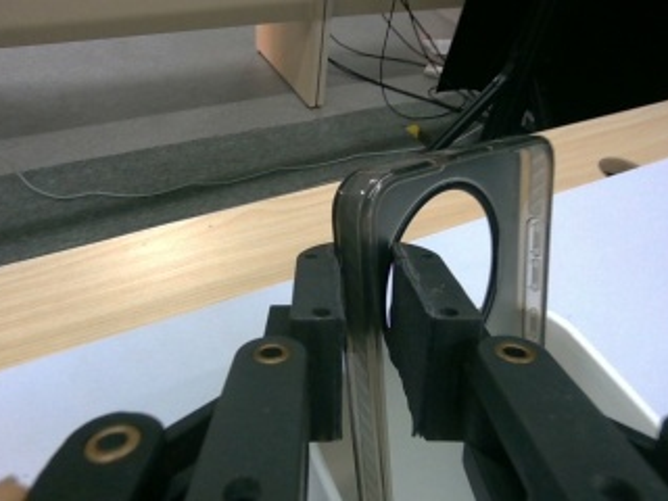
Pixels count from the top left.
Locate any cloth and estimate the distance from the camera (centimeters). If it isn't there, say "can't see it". can't see it
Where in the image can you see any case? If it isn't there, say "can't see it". (522, 251)
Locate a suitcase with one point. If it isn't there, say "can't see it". can't see it
